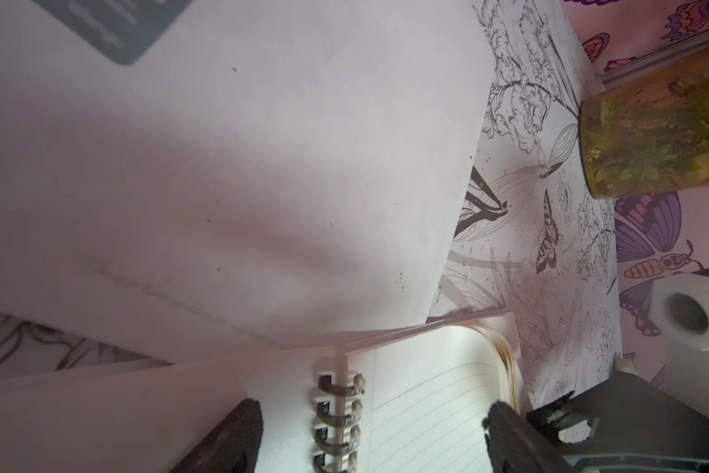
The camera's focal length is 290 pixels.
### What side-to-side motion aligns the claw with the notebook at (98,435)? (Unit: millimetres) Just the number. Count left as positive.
70

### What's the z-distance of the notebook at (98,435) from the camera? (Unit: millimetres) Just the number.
72

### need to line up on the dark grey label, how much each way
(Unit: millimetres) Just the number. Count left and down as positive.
(67, -104)

